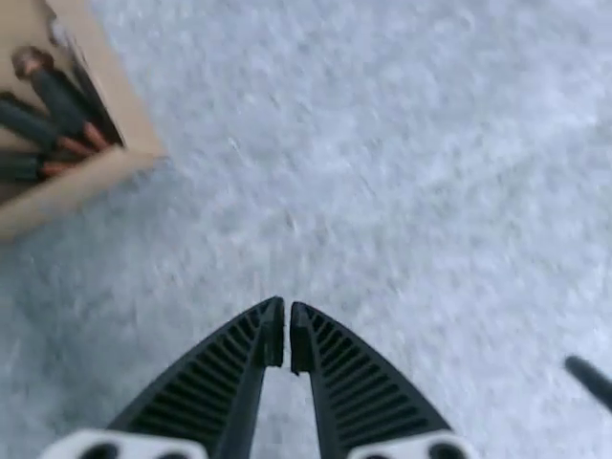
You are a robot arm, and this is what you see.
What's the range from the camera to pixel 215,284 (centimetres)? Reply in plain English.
Seen from the camera, pixel 215,284 lies at a depth of 25.0 cm.
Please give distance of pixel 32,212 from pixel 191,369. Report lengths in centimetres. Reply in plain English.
The straight-line distance between pixel 32,212 and pixel 191,369 is 17.6 cm.
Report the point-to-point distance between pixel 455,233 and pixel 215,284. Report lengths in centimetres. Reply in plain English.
Straight-line distance, pixel 455,233 to pixel 215,284: 13.8 cm.
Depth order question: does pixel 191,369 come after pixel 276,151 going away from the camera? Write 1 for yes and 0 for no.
0
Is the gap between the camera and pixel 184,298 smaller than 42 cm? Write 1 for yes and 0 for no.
1
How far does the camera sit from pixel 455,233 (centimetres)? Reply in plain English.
Along the camera's viewing axis, pixel 455,233 is 23.5 cm out.
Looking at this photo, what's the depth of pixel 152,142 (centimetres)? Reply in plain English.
From the lens, pixel 152,142 is about 22.6 cm away.
